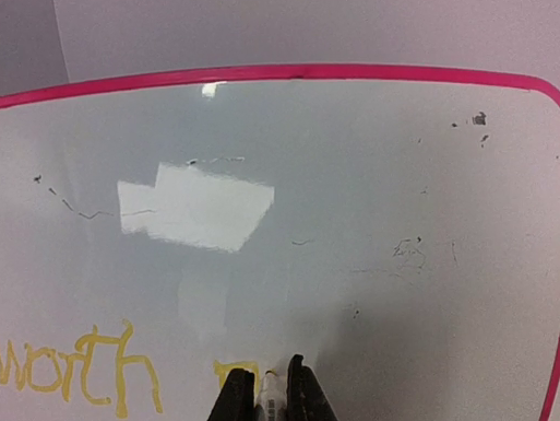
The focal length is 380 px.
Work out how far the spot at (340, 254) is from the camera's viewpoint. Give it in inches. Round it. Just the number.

5

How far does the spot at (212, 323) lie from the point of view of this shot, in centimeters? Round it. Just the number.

14

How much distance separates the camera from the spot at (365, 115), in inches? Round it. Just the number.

5

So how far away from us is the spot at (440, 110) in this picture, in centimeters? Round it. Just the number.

13

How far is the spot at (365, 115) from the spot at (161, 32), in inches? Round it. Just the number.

23

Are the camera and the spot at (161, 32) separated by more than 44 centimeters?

Yes.

